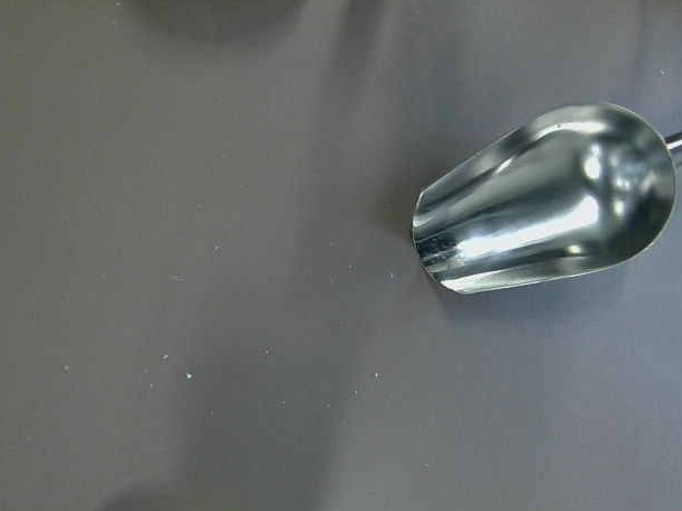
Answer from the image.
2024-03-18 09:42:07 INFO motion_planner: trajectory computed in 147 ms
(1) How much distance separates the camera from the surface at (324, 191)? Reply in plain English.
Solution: Estimated at 337 mm.
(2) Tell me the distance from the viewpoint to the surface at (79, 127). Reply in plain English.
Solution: 351 mm.
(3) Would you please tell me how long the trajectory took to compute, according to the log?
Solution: The trajectory took 147 ms to compute.
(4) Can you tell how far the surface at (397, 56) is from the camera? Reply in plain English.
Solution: It's about 346 mm away.
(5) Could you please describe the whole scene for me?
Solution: A shiny scoop with a rounded back and an open front lies on a plain grey surface, with its handle running out of view on the right. Small pale specks are scattered over the surface. Dark, blurry shapes show at the top and bottom edges of the photo.
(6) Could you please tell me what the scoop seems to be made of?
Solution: It seems to be made of polished metal, such as stainless steel.
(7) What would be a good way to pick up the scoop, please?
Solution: Grip it by its handle.
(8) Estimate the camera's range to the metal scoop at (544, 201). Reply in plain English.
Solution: The depth is 302 mm.
